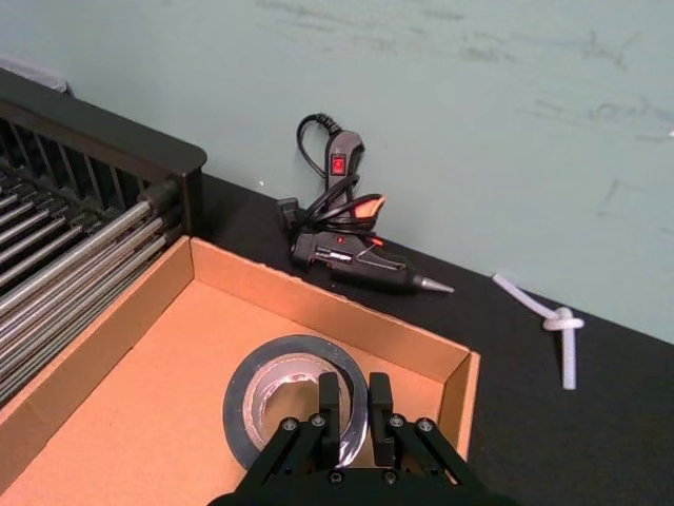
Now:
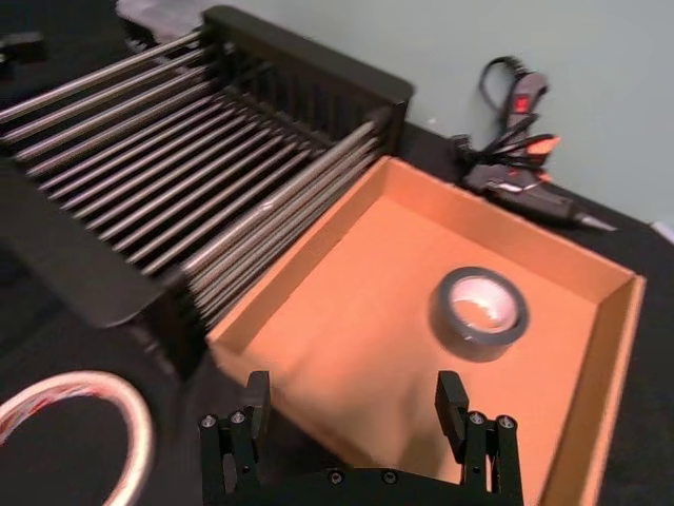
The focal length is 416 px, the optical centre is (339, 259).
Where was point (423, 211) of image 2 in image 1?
[243, 294]
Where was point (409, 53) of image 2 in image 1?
[219, 111]
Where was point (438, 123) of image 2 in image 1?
[266, 185]
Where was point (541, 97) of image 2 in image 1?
[360, 155]
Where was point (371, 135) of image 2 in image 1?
[152, 215]
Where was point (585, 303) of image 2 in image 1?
[429, 382]
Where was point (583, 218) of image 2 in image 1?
[421, 282]
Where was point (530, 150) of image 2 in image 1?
[357, 213]
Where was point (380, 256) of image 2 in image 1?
[185, 362]
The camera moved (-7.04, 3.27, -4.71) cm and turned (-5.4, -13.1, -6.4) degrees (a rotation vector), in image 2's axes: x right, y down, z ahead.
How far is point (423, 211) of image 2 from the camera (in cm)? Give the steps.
Match in image 1: (243, 294)
Lens distortion: small
Corrected for the turn = (243, 294) rotated by (5.4, 13.1, 6.4) degrees = (339, 249)
Disparity in x = 339 - 423 = -84 px
Pixels from centre = 339 - 339 = 0 px
Depth = (focal length · move right - pixels from centre · move ahead) / disparity = (416 · (-7.04) - 0 · (-4.71)) / (-84) = (-2928.64 - 0) / (-84) = -2928.64 / (-84) = 34.9 cm
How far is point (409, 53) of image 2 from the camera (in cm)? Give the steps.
Match in image 1: (219, 111)
Lens distortion: small
Corrected for the turn = (219, 111) rotated by (5.4, 13.1, 6.4) degrees = (334, 64)
Disparity in x = 334 - 409 = -75 px
Pixels from centre = 334 - 339 = -5 px
Depth = (focal length · move right - pixels from centre · move ahead) / disparity = (416 · (-7.04) - (-5) · (-4.71)) / (-75) = (-2928.64 - 23.55) / (-75) = -2952.19 / (-75) = 39.4 cm
